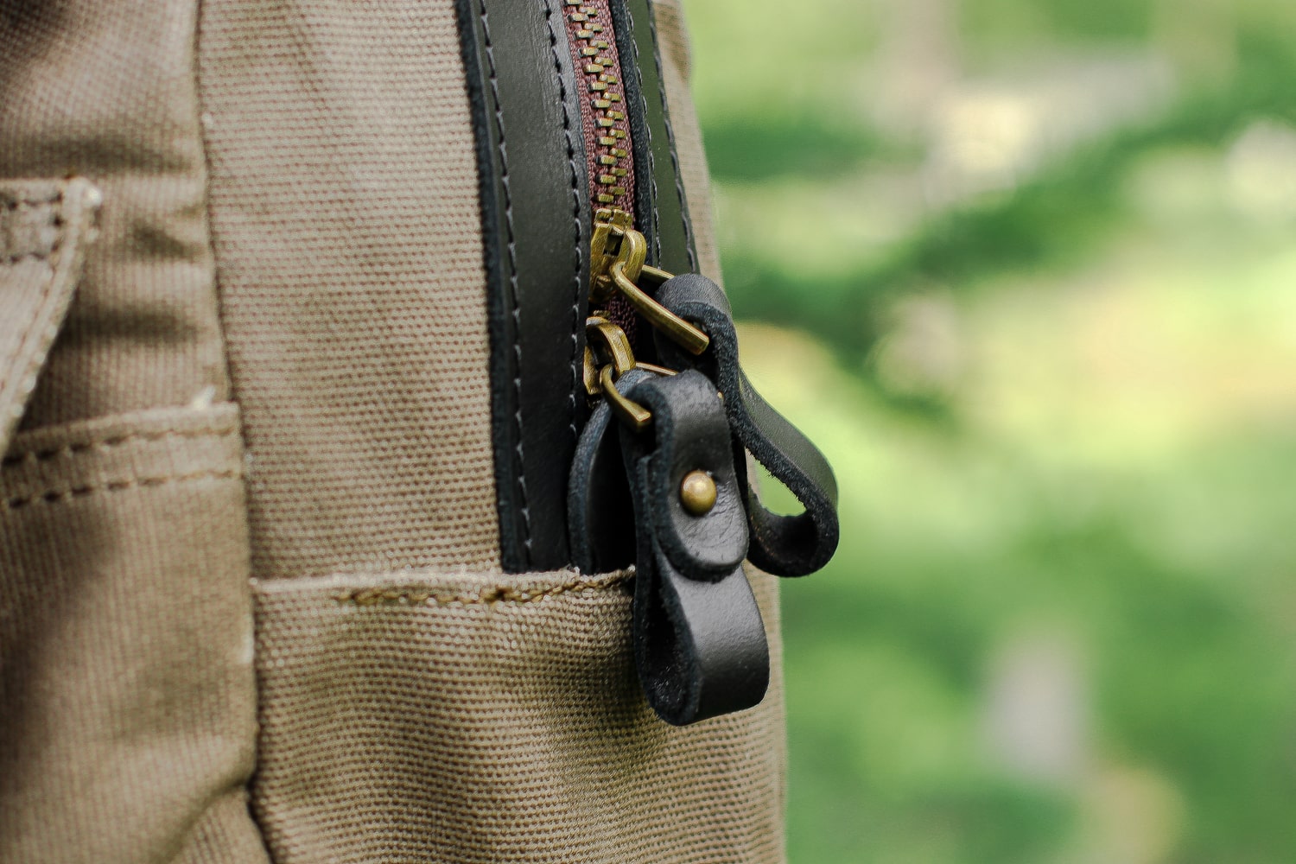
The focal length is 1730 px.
The estimated length of the zipper slider located at <627, 271> is 1.0 in.
The zipper slider located at <627, 271> measures 0.4 in across.
The zipper slider located at <627, 271> sits 10.2 in from the camera.
The maximum extent of the leather loop located at <689, 560> is roughly 1.9 in.
The real width of the leather loop located at <689, 560> is roughly 0.6 in.
